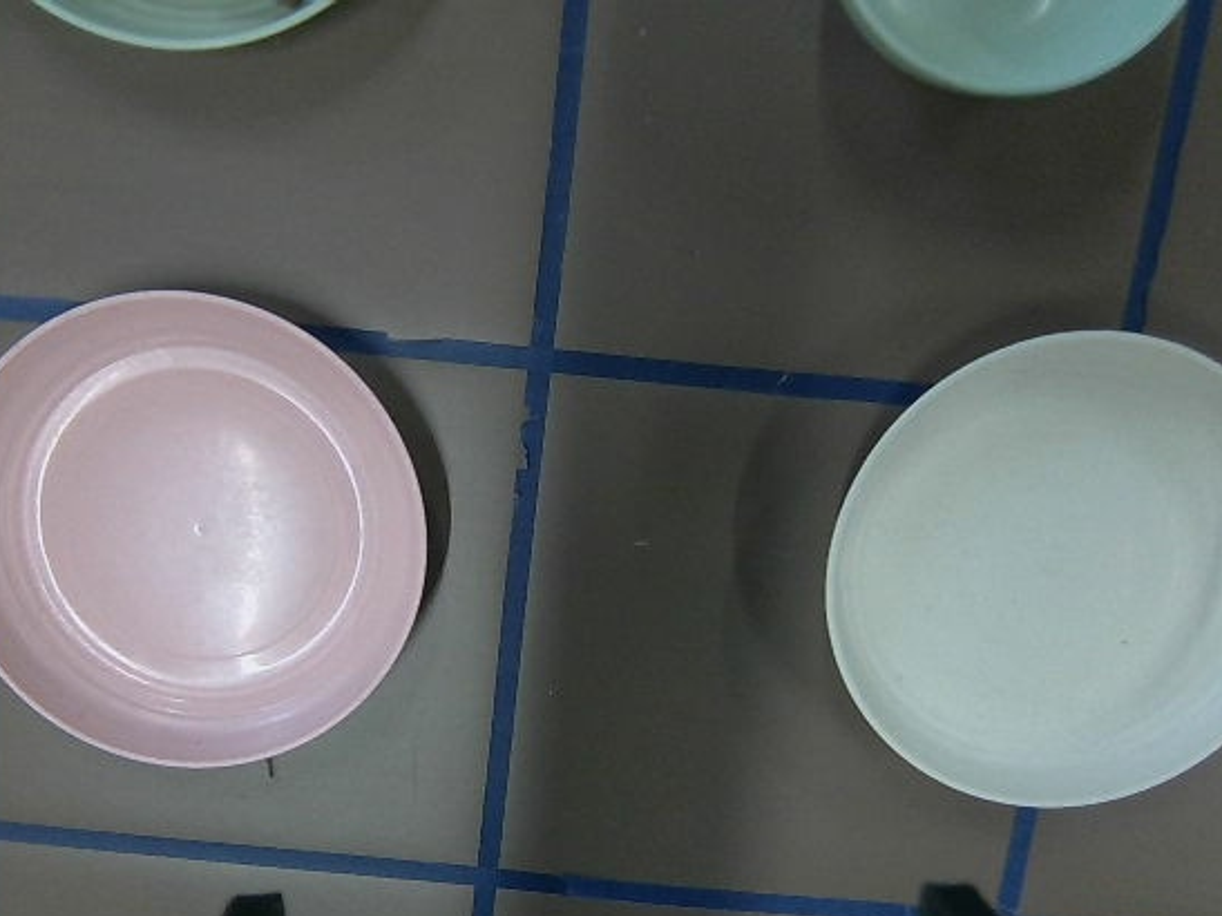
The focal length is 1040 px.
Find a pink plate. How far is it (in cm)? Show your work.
Pixel: (182, 526)
Edge pixels: (183, 293), (183, 767)
Apparent size = 767 - 293 = 474 px
Physical size: about 20.3 cm
Distance = focal length * physical size / apparent size = 1040 * 20.3 / 474 = 44.5 cm
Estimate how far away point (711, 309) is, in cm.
43.1
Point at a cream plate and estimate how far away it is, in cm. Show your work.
Pixel: (1033, 599)
Edge pixels: (1024, 342), (1024, 805)
Apparent size = 805 - 342 = 463 px
Physical size: about 19.8 cm
Distance = focal length * physical size / apparent size = 1040 * 19.8 / 463 = 44.5 cm
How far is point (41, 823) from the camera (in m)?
0.485
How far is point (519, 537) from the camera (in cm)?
45.3
